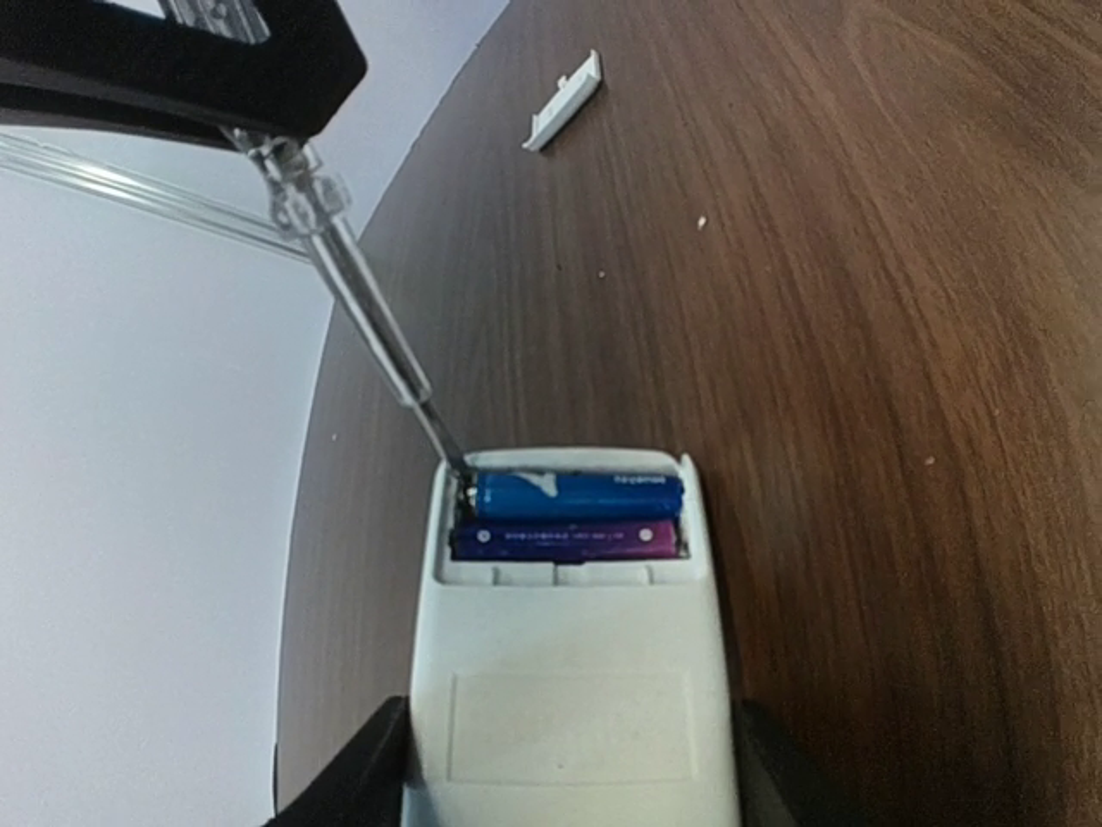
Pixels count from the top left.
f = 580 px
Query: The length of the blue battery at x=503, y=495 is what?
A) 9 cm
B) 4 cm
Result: B) 4 cm
